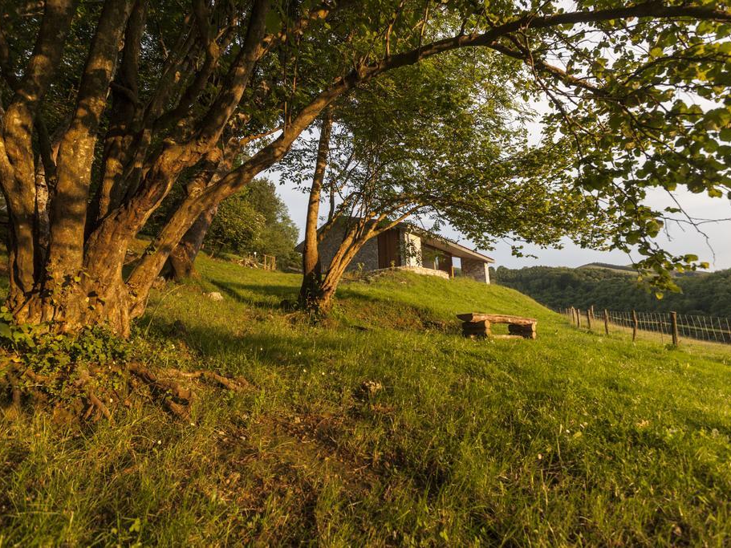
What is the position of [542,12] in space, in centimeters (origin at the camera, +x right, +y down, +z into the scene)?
(263, -387, 491)

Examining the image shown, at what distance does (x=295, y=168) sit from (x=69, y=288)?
858 centimetres

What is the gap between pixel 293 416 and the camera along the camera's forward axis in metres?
4.33

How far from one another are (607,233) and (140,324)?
448 inches

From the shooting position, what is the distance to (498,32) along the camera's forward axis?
458cm

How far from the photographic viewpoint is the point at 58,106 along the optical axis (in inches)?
434

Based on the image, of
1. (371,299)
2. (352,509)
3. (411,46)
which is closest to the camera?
(352,509)

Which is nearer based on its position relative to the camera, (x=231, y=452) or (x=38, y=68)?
(x=231, y=452)

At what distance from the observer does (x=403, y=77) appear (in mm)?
9716

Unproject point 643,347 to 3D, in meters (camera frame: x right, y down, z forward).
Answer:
(9.85, 2.61, 11.52)

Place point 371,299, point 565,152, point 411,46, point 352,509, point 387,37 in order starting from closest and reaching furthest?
point 352,509 < point 387,37 < point 411,46 < point 565,152 < point 371,299

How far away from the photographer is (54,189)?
4.39 metres

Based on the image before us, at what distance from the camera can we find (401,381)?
17.7 ft

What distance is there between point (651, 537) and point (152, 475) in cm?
412

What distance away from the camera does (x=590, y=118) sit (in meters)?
4.40

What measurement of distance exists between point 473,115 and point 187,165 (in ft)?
28.8

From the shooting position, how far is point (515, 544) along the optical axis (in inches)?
105

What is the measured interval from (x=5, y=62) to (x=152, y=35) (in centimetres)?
838

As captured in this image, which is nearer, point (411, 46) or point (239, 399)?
point (239, 399)

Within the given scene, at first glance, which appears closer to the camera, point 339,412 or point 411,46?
point 339,412

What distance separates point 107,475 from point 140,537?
779 mm

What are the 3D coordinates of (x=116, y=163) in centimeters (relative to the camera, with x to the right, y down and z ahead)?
(-354, -159, 505)

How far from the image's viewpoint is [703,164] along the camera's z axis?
2.89 m
